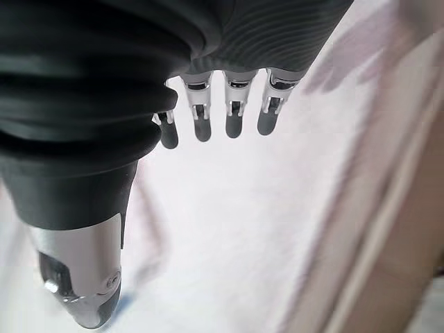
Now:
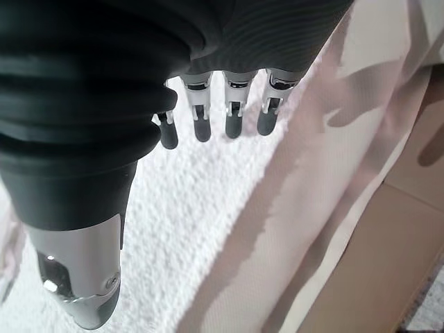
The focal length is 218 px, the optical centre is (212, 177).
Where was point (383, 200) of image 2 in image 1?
[431, 141]
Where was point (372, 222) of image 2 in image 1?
[425, 161]
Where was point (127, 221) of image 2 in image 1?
[236, 207]
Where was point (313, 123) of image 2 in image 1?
[375, 92]
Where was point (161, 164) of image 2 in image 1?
[250, 156]
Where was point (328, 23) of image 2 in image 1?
on the gripper
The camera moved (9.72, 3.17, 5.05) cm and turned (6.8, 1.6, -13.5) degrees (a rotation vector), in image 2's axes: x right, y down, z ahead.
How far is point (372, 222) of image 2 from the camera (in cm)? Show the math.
Match in image 1: (425, 161)
Lens distortion: small
With the camera's turn undone = (425, 161) rotated by (-6.8, -1.6, 13.5) degrees = (411, 235)
Parallax in x = 411 - 372 = 39 px
Pixels from centre = 411 - 212 = 199 px
Depth = (focal length * move right - pixels from centre * move ahead) / parallax = (218 * 9.72 - 199 * 5.05) / 39 = (2118.96 - 1004.95) / 39 = 1114.01 / 39 = 28.6 cm
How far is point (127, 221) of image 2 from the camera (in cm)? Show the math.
Match in image 1: (236, 207)
Lens distortion: small
With the camera's turn undone = (236, 207) rotated by (-6.8, -1.6, 13.5) degrees = (220, 238)
Parallax in x = 220 - 127 = 93 px
Pixels from centre = 220 - 212 = 8 px
Depth = (focal length * move right - pixels from centre * move ahead) / parallax = (218 * 9.72 - 8 * 5.05) / 93 = (2118.96 - 40.4) / 93 = 2078.56 / 93 = 22.4 cm
